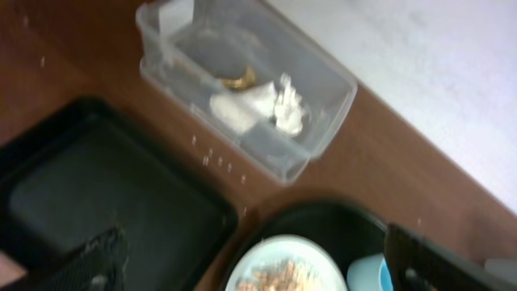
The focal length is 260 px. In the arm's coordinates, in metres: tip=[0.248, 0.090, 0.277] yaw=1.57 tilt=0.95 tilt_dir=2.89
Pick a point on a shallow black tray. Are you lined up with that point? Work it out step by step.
Shallow black tray: at (92, 179)
Spot straight below the gripper: (183, 262)
Error right in the image: about -0.129 m
Error up in the image: about 0.098 m
Image right, in the arm's axes = (cos(yaw), sin(yaw)) = (cos(1.57), sin(1.57)) = (0.001, 1.000)
Image up, in the arm's axes = (-sin(yaw), cos(yaw)) = (-1.000, 0.001)
Move = error right * image right + error up * image up = -0.129 * (0.001, 1.000) + 0.098 * (-1.000, 0.001) = (-0.098, -0.129) m
Target = tip + move = (0.248, 0.090) + (-0.098, -0.129) = (0.150, -0.039) m
Distance to move = sqrt((-0.098)^2 + (-0.129)^2) = 0.162 m
Lined up (within 0.02 m)? 0.162 >= 0.02, so no
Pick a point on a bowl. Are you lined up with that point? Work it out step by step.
Bowl: at (293, 247)
Spot straight below the gripper: (183, 262)
Error right in the image: about 0.153 m
Error up in the image: about 0.022 m
Image right, in the arm's axes = (cos(yaw), sin(yaw)) = (cos(1.57), sin(1.57)) = (0.001, 1.000)
Image up, in the arm's axes = (-sin(yaw), cos(yaw)) = (-1.000, 0.001)
Move = error right * image right + error up * image up = 0.153 * (0.001, 1.000) + 0.022 * (-1.000, 0.001) = (-0.022, 0.153) m
Target = tip + move = (0.248, 0.090) + (-0.022, 0.153) = (0.226, 0.243) m
Distance to move = sqrt((-0.022)^2 + 0.153^2) = 0.155 m
Lined up (within 0.02 m)? 0.155 >= 0.02, so no
